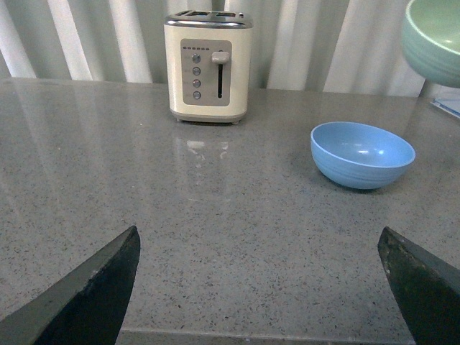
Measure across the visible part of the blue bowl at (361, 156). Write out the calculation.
True span ≈ 12.8 cm
Opposite edges: (313, 155), (415, 155)
Span in the image = 415 − 313 = 102 px
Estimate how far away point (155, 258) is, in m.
0.28
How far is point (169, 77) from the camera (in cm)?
51.6
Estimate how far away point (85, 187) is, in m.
0.37
